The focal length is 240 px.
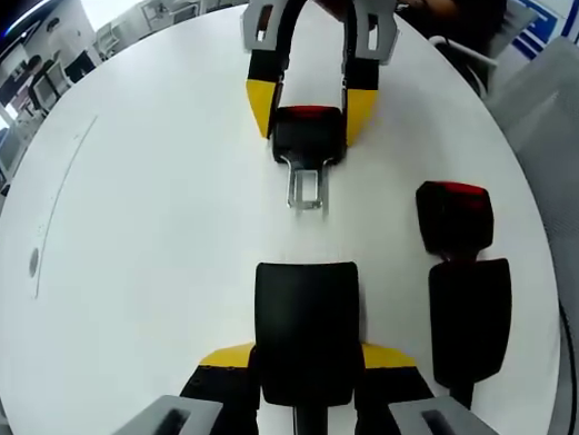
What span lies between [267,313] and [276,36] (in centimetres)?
15.7

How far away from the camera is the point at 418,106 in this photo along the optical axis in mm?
194

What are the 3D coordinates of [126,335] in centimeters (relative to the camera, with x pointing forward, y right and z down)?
(13.0, -12.6, 8.6)

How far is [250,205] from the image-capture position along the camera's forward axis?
0.532ft

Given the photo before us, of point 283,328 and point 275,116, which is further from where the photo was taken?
point 275,116

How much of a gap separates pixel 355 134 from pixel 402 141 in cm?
5.4

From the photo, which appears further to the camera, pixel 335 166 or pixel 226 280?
pixel 335 166

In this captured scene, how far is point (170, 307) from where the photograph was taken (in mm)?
137

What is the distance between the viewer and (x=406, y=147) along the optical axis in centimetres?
17.2

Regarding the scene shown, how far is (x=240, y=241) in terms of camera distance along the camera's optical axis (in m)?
0.152

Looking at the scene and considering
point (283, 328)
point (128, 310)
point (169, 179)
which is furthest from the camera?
point (169, 179)

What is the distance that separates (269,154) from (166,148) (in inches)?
4.17

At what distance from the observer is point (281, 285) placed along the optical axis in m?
0.104

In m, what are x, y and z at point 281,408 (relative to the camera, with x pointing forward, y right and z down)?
(0.106, -0.007, 0.112)

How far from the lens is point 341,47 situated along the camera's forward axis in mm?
252

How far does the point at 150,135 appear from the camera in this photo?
0.693ft

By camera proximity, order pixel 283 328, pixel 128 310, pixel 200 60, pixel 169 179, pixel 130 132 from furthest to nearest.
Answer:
pixel 200 60
pixel 130 132
pixel 169 179
pixel 128 310
pixel 283 328

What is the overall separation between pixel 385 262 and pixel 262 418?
0.414 feet

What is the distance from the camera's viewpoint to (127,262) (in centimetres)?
15.4

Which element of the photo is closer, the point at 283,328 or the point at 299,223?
the point at 283,328

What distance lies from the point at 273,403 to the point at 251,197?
0.425 ft

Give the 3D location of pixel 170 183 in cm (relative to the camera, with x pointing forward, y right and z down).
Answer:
(17.9, -10.0, -3.0)

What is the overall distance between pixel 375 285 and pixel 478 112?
9.59 inches
